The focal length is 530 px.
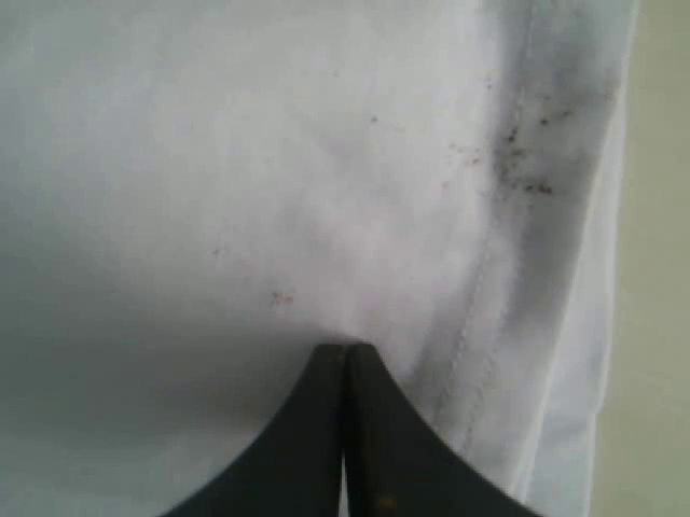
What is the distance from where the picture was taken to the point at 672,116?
4.47 inches

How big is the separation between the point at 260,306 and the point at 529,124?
74 mm

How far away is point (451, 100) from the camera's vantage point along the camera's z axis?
0.393ft

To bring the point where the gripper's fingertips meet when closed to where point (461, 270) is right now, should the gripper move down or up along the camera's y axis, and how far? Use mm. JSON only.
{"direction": "up", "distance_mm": 25}

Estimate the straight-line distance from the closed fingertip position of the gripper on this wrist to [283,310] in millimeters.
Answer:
21

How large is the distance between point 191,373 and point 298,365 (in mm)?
26

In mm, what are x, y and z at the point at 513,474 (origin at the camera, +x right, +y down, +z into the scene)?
(38, 52, 120)

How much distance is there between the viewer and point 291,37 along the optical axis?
11.8cm

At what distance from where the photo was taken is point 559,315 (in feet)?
0.385

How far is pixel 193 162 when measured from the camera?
11.9cm

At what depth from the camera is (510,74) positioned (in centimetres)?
11.9

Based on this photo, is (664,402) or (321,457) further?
(664,402)

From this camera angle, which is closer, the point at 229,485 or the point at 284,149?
the point at 229,485

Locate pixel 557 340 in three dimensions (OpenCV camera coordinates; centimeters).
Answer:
(4.7, 2.2, 11.7)

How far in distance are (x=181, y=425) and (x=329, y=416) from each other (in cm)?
6.0

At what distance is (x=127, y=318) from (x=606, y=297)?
10.9 centimetres

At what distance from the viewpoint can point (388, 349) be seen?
12.6 centimetres

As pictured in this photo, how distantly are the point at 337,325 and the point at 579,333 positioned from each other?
54 millimetres

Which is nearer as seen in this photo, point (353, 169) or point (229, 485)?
point (229, 485)

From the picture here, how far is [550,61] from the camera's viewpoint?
11.8 cm

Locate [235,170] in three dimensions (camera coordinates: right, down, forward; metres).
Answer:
(-0.025, -0.016, 0.121)

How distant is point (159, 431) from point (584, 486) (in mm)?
100

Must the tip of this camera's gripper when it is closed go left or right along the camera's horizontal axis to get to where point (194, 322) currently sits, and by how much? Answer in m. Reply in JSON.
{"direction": "left", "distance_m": 0.035}

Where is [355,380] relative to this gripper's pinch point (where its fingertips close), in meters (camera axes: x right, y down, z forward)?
(0.003, -0.006, -0.022)

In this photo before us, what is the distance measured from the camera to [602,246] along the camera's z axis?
11.9 cm
